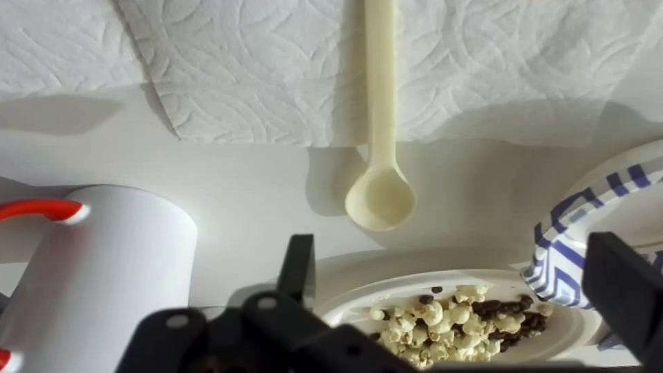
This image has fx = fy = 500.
Which one is farther, camera-wise: the white plain-rimmed bowl at pixel [450, 276] or the cream spoon at pixel [381, 77]?
The white plain-rimmed bowl.
Camera-to-point [415, 6] range, in cm?
17.1cm.
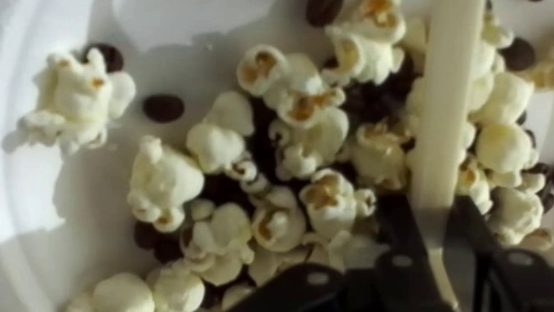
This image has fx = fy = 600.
Which one is farther, camera-wise: point [180, 267] or the slim cream-coloured spoon at pixel [454, 73]?
Point [180, 267].
Camera-to-point [526, 114] range, in cm?
17.7cm.
